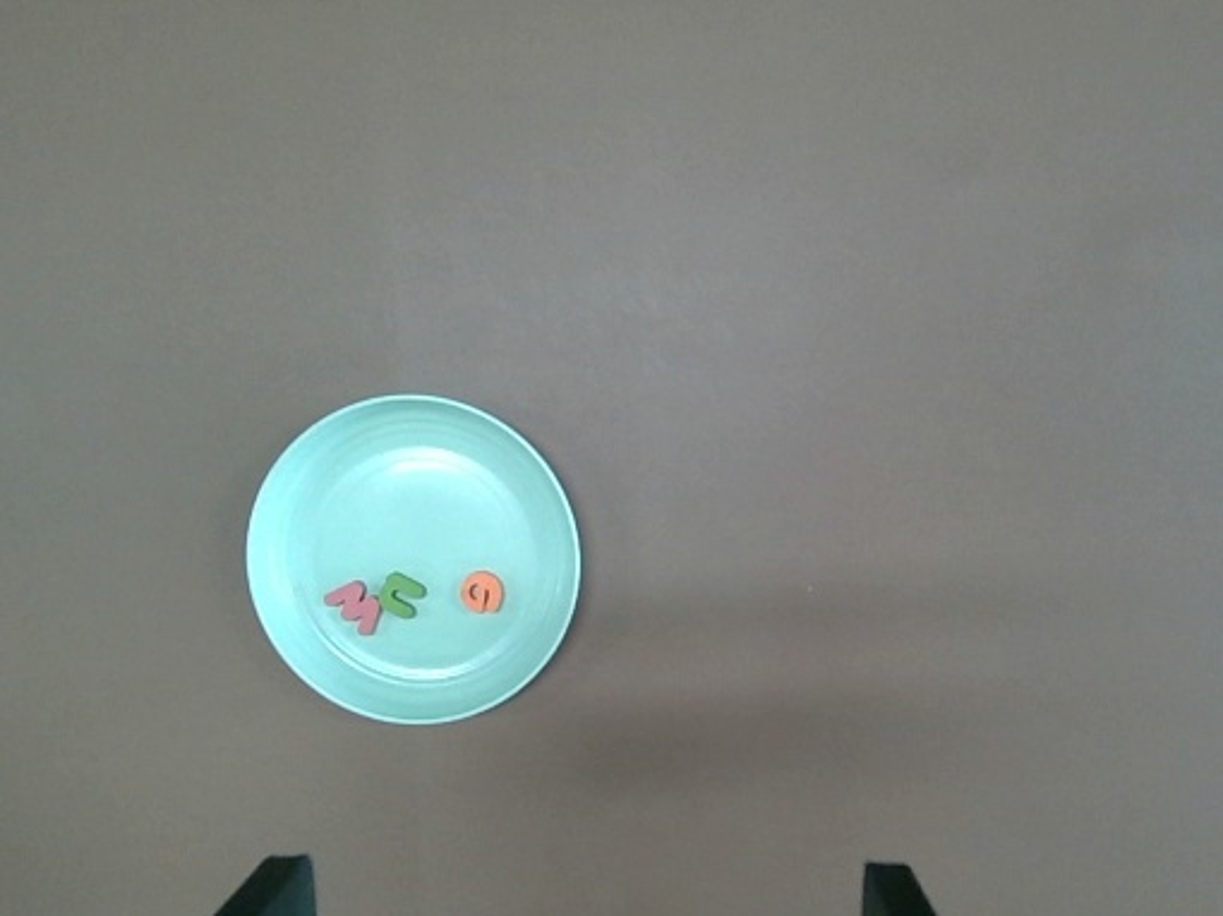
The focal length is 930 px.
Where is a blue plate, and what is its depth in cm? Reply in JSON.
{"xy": [416, 562], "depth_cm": 57.3}
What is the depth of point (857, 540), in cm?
57.6
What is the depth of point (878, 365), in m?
0.564
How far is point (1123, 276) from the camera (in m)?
0.557
